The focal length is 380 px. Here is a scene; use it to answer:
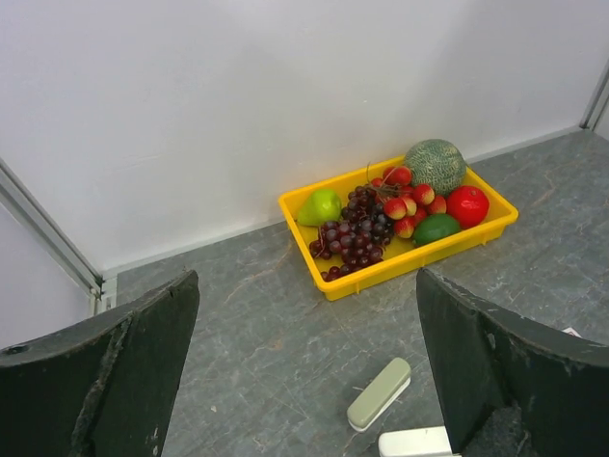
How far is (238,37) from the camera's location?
0.56 m

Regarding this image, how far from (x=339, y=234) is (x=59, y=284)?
1.641ft

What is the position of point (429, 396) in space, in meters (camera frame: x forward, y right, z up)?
(0.510, 0.171, -0.230)

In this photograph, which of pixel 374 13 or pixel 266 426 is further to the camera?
pixel 374 13

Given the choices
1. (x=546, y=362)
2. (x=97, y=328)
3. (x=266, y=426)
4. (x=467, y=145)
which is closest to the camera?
(x=546, y=362)

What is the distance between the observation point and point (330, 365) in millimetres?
559

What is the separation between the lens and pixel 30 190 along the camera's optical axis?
61.8cm

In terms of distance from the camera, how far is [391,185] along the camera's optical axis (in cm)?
70.2

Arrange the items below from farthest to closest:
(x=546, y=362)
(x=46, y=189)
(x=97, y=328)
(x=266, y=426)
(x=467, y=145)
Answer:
(x=467, y=145)
(x=46, y=189)
(x=266, y=426)
(x=97, y=328)
(x=546, y=362)

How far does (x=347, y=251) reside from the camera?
2.114 ft

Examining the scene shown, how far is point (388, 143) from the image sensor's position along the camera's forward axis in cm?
77.9

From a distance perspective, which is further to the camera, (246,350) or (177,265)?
(177,265)

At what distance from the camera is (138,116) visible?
59.4 centimetres

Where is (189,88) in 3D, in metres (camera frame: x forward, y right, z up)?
(0.590, -0.179, 0.218)

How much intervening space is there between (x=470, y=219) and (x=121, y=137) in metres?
0.61

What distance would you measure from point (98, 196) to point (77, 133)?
0.388ft

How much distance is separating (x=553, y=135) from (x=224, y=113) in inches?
30.12

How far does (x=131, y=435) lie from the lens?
95mm

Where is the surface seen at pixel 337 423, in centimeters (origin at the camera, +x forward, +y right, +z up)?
(50.2, 4.5, -26.2)

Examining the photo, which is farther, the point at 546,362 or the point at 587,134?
the point at 587,134

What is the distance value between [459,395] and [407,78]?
69.0 cm

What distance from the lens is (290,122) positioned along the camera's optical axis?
26.88 inches

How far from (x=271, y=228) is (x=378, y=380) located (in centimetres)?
38.6
